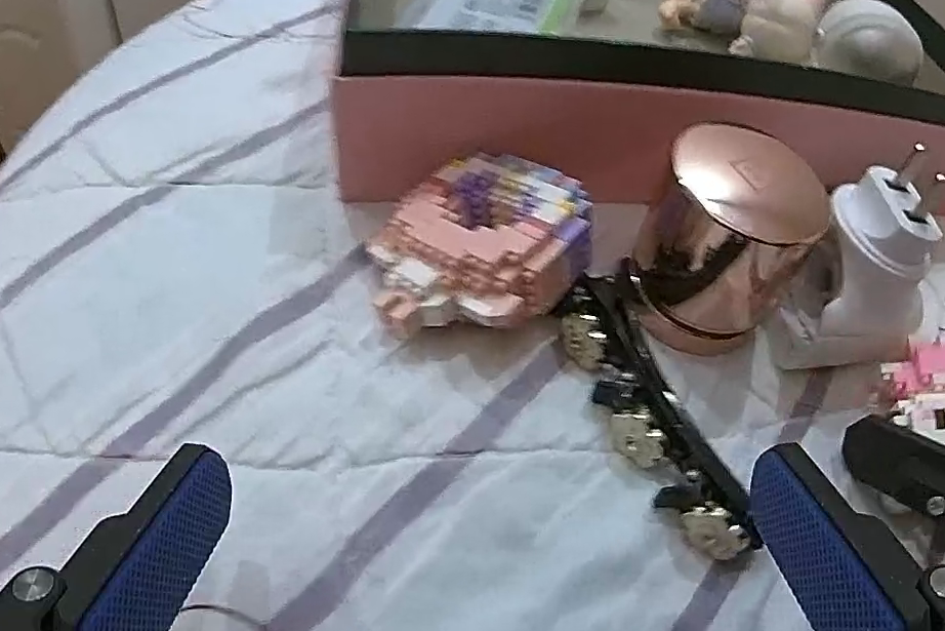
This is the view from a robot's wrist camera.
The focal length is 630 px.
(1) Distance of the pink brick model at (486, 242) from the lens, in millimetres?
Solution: 157mm
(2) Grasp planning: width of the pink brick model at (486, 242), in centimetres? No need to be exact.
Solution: 6cm
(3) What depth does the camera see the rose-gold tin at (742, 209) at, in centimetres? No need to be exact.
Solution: 14cm
